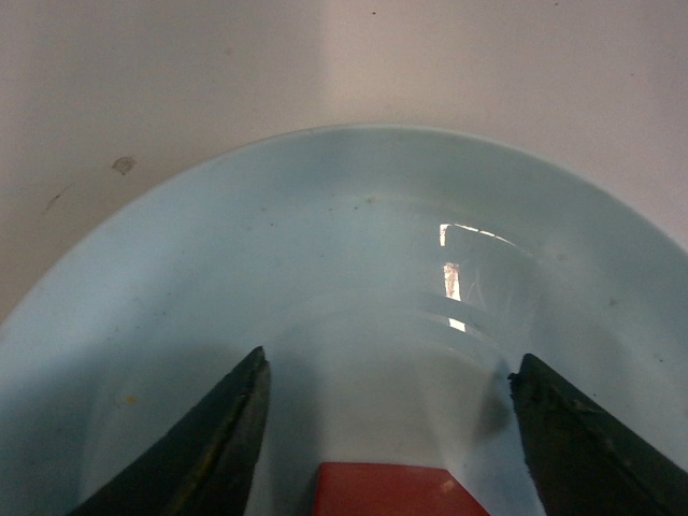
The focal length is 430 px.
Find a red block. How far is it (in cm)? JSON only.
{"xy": [392, 489], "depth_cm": 9.6}
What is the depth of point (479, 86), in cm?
12.5
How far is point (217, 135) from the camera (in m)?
0.119
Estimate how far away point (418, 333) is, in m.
0.106
